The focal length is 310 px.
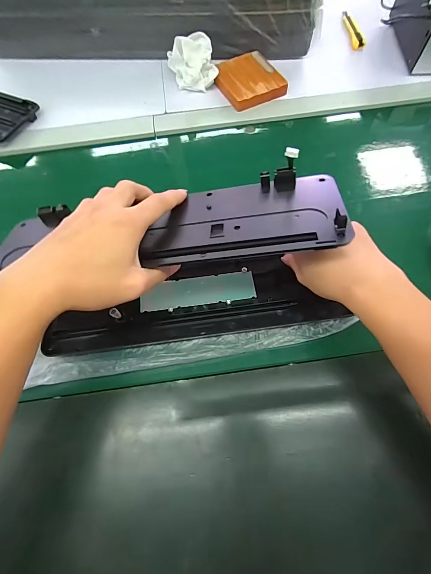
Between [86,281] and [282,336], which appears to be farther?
[282,336]

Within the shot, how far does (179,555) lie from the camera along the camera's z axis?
0.27 m

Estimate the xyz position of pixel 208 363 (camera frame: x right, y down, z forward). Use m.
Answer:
(-0.008, 0.084, 0.340)

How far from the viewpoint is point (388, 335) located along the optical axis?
252 millimetres

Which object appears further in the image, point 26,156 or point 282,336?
point 26,156

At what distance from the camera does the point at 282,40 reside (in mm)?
547

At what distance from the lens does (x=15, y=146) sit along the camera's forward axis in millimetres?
510

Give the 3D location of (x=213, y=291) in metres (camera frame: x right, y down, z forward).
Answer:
(-0.003, 0.005, 0.379)

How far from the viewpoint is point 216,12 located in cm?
52.0

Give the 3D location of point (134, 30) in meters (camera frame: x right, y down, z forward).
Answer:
(-0.147, -0.467, 0.559)

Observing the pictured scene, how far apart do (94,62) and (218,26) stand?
0.831 ft

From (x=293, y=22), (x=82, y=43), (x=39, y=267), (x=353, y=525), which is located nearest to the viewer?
(x=39, y=267)

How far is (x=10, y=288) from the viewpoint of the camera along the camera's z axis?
21.4 centimetres

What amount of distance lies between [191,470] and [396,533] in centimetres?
19.2

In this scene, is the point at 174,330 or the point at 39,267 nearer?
the point at 39,267

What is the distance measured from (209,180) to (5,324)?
52.3cm

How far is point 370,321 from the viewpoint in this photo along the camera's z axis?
10.22 inches

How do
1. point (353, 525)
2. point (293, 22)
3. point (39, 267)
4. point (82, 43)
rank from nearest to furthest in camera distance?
point (39, 267) < point (353, 525) < point (293, 22) < point (82, 43)

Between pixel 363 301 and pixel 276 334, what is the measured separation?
0.12m

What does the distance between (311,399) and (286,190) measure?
0.717 ft

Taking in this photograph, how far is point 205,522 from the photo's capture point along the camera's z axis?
28.4 cm

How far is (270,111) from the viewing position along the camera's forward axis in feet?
1.73

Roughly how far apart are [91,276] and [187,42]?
0.45 meters
